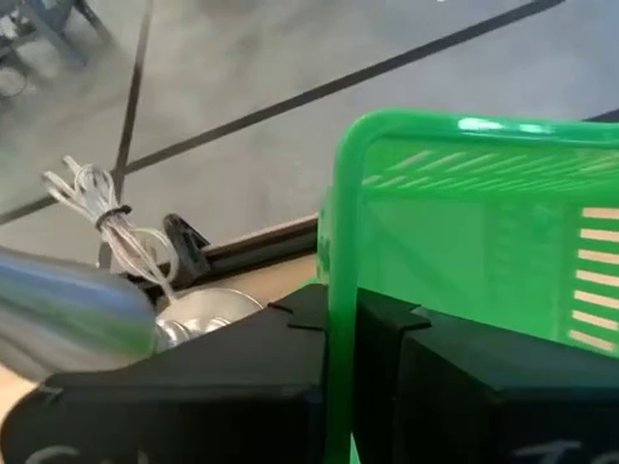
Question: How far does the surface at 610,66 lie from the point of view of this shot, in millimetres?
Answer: 1413 mm

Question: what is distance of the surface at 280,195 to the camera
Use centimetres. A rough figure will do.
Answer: 158 cm

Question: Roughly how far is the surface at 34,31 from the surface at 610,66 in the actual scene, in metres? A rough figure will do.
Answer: 3.20 m

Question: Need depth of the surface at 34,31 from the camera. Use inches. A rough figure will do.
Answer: 106 in

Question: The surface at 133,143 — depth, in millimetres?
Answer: 2073 mm

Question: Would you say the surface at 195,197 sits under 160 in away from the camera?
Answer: yep

